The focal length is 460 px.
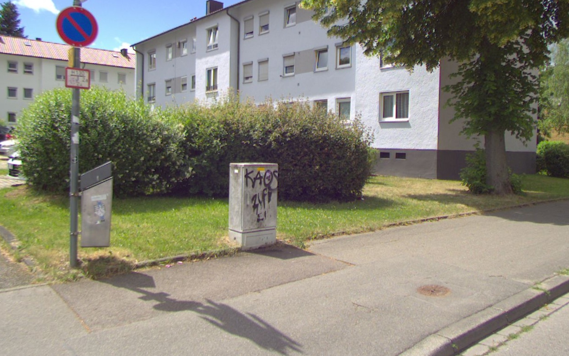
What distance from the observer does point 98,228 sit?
6.23 meters

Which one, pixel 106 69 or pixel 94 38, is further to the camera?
pixel 106 69

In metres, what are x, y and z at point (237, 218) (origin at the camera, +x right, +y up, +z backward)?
(-0.62, -0.51, -6.06)

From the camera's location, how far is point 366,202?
34.1ft

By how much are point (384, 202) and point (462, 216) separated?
175 cm

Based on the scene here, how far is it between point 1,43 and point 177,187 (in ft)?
160

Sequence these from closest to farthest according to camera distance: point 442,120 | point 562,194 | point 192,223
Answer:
1. point 192,223
2. point 562,194
3. point 442,120

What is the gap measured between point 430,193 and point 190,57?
24386 millimetres

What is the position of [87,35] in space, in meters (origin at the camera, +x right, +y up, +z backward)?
(-2.06, 1.43, -4.65)

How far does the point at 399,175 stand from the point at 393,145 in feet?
5.74

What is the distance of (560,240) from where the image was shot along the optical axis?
766 centimetres

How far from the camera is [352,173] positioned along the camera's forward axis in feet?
34.3

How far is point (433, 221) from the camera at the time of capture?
28.9 feet

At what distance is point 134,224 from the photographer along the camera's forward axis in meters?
6.57

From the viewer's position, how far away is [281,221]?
24.3ft

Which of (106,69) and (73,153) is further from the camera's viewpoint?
(106,69)

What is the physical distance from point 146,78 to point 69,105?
32229mm

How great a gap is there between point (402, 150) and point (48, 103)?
14.1m

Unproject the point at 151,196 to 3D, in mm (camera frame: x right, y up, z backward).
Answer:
(-2699, -362, -9194)

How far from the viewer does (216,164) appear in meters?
10.2

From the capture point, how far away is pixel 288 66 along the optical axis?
25.0 meters

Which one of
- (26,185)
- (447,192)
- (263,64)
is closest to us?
(26,185)

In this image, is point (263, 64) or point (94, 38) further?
point (263, 64)
